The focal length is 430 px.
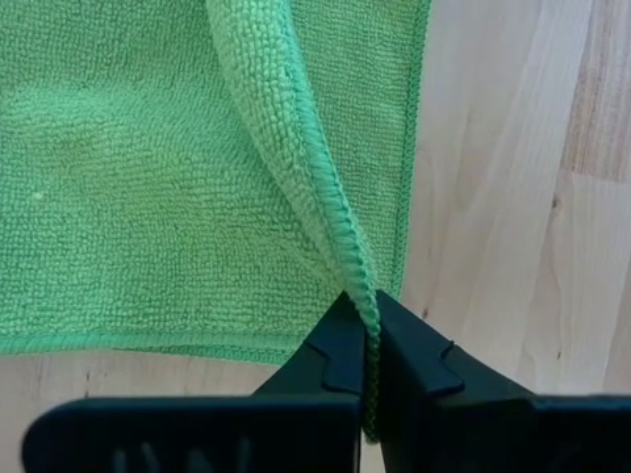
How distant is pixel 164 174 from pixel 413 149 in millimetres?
95

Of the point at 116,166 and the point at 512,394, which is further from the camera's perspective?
the point at 116,166

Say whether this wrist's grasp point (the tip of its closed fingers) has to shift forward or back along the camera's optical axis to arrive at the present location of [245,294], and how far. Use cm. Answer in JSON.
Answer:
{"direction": "forward", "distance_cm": 4.3}

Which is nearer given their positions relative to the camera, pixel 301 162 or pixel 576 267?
pixel 301 162

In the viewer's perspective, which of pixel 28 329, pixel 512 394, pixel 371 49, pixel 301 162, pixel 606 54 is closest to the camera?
pixel 512 394

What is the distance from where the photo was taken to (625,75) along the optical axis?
0.620 feet

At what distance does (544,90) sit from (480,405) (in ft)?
0.595

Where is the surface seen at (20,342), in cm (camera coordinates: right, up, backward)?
(-9.7, -3.5, -14.0)

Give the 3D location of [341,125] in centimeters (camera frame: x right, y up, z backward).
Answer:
(1.0, 4.3, -16.4)

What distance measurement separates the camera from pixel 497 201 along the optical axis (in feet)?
0.598

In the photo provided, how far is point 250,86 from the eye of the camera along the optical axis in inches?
4.72

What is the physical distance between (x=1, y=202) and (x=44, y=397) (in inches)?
2.81

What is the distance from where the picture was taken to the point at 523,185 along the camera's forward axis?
0.184 meters

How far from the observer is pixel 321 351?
0.072 m

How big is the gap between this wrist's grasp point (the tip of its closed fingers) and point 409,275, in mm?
74

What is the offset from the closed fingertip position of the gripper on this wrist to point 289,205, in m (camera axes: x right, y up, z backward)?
(-0.021, 0.031, -0.039)

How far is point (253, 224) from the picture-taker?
150 millimetres

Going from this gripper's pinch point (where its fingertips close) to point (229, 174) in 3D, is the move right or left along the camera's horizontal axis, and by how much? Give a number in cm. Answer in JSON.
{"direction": "left", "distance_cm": 4.1}

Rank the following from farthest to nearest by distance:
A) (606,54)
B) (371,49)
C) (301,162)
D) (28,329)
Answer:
(606,54) > (371,49) > (28,329) > (301,162)

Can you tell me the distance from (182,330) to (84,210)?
53 mm

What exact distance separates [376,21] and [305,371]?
0.479 ft

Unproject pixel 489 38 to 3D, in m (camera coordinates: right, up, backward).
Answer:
(0.073, 0.082, -0.176)

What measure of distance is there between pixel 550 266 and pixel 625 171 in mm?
57

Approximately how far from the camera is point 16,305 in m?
0.140

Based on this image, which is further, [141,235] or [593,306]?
[593,306]

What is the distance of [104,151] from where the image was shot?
0.470ft

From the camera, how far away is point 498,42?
177mm
